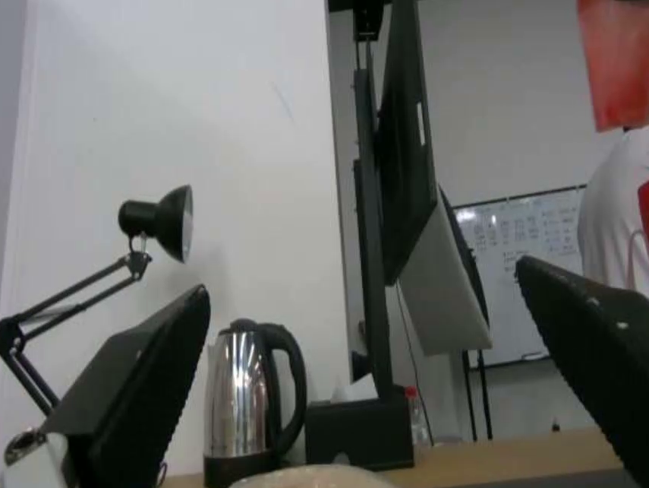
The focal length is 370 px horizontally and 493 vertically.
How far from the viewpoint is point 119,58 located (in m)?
1.053

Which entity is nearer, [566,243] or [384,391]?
[384,391]

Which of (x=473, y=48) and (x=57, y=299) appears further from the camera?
(x=473, y=48)

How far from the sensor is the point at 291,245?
3.030 feet

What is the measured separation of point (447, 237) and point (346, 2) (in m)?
2.524

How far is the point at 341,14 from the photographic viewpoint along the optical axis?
11.764 feet

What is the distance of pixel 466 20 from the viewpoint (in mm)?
3436

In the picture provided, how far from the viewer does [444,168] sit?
3.124 m

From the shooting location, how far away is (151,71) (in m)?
1.038

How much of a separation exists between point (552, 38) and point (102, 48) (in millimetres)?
3648

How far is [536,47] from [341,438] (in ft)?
11.759

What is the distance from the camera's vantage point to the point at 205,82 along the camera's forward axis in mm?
1019

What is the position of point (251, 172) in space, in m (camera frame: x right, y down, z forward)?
(-0.188, -0.139, 0.964)

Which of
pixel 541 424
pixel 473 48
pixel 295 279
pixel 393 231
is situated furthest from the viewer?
pixel 473 48

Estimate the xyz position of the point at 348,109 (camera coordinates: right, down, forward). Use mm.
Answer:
(215, -912, 3352)

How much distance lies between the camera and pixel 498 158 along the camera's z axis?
3093mm

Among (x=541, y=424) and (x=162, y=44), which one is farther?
(x=541, y=424)

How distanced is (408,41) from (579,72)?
3.103 metres

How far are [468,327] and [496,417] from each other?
122.4 cm

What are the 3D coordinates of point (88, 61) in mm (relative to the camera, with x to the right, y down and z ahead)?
(-673, -389, 1059)

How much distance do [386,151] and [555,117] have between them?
2.691 metres

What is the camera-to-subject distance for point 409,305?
6.978 ft

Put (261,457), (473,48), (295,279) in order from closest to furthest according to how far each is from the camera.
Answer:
1. (261,457)
2. (295,279)
3. (473,48)
